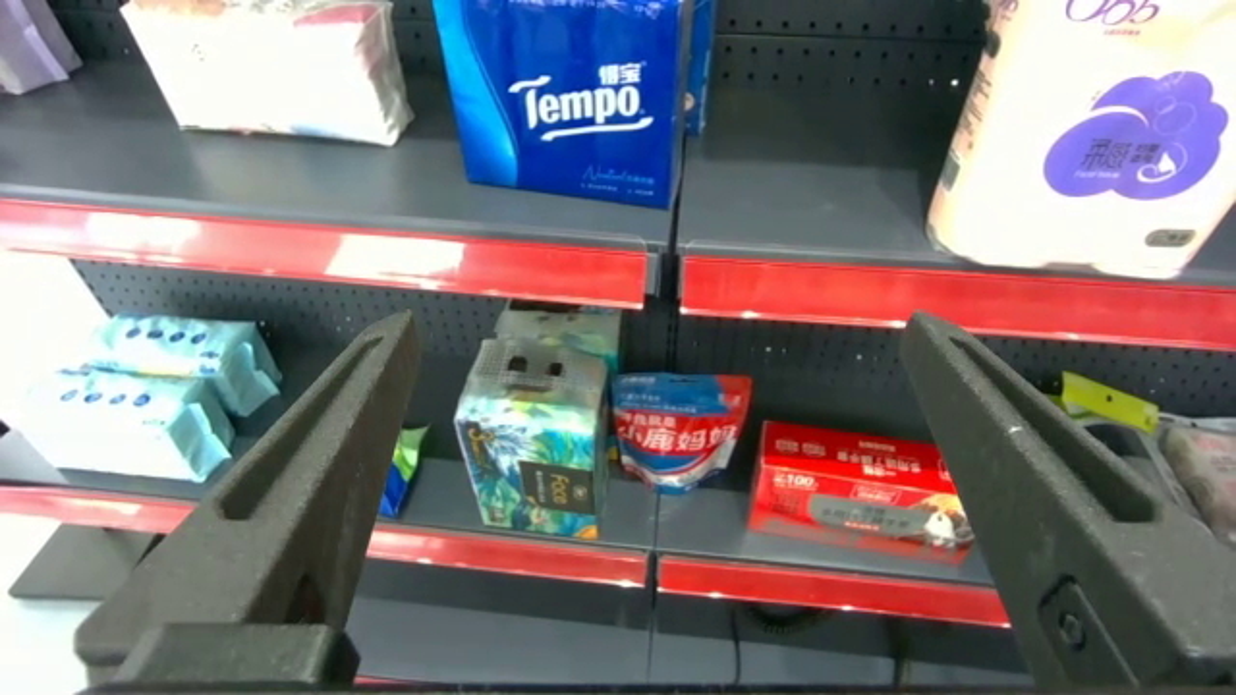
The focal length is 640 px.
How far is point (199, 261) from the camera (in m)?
0.465
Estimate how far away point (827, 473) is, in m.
0.640
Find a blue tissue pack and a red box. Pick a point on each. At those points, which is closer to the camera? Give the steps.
Blue tissue pack: at (564, 66), depth ≈ 40.7 cm
Red box: at (856, 491), depth ≈ 64.7 cm
Comparison: 40.7 < 64.7
Answer: blue tissue pack
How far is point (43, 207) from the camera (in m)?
0.466
